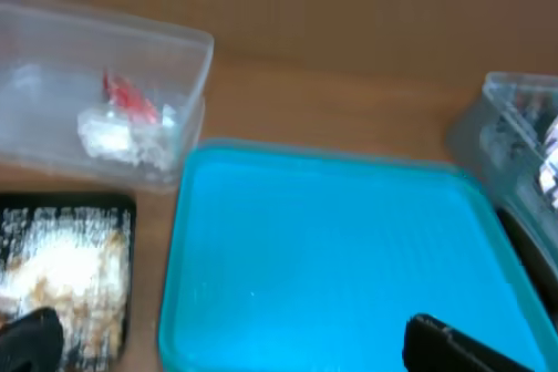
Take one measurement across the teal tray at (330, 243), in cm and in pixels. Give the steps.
True size ≈ 41.5 cm
Opposite edges: (169, 263), (529, 282)
Size in the image = √((529 − 169)² + (282 − 263)²) = 361 px
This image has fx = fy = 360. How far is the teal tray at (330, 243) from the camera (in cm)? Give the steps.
Depth = focal length × true size ÷ size in the image = 360 × 41.5 ÷ 361 = 41.4 cm
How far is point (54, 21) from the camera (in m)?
0.474
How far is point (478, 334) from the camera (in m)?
0.379
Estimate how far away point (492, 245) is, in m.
0.454
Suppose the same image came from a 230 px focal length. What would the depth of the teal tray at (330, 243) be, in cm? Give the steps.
Depth = focal length × true size ÷ size in the image = 230 × 41.5 ÷ 361 = 26.4 cm
